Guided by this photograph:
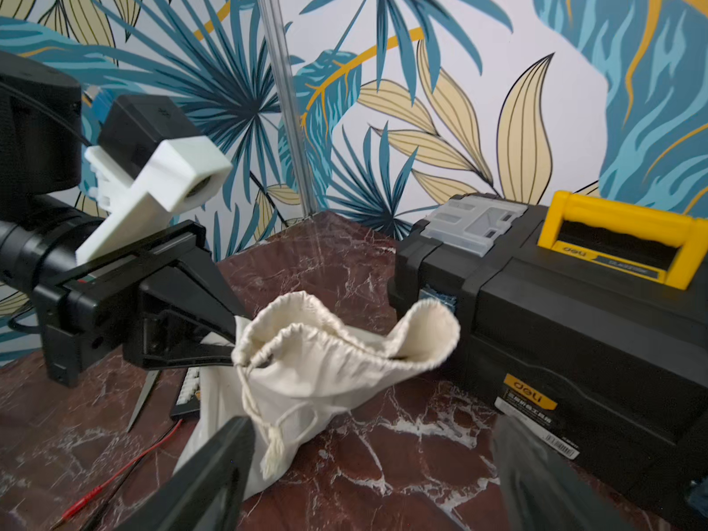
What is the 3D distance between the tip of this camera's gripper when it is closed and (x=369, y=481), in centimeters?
28.6

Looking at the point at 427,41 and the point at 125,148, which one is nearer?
the point at 125,148

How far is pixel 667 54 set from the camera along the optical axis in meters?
0.289

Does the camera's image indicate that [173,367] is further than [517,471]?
Yes

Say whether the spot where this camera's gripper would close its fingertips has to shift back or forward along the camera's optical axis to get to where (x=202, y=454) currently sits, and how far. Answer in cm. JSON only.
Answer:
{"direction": "back", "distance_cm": 1.8}

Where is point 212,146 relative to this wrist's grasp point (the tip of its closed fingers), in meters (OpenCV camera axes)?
(-0.081, -0.108, 0.066)

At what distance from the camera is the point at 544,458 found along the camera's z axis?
7.1 centimetres

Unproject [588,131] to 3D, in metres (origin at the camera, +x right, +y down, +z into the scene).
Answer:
(0.302, -0.161, 0.363)

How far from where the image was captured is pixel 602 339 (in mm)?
228

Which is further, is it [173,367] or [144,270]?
[173,367]

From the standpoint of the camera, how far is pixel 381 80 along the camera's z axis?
0.552m

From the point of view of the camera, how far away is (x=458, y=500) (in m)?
0.300

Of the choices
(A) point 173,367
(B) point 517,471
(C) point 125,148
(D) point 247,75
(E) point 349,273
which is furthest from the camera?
(D) point 247,75

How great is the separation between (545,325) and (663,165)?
0.259 m

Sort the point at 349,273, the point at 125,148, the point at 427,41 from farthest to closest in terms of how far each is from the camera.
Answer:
the point at 349,273 > the point at 427,41 > the point at 125,148

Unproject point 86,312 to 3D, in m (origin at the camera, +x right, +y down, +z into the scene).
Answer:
(-0.129, 0.021, 0.153)

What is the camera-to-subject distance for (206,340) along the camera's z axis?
0.689 ft

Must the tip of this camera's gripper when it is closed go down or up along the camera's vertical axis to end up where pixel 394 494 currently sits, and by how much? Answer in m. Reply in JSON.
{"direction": "down", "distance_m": 0.174}

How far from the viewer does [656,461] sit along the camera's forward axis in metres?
0.232

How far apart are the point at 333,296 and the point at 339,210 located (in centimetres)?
32.1

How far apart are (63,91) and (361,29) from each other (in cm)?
50.7

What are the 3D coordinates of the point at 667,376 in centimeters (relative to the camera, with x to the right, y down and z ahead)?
(22.8, 7.5, 20.3)

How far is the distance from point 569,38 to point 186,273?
47.1 centimetres

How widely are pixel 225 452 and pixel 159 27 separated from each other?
727 mm

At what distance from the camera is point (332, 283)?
1.969 ft

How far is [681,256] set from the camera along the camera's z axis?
239mm

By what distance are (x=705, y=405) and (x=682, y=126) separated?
282 millimetres
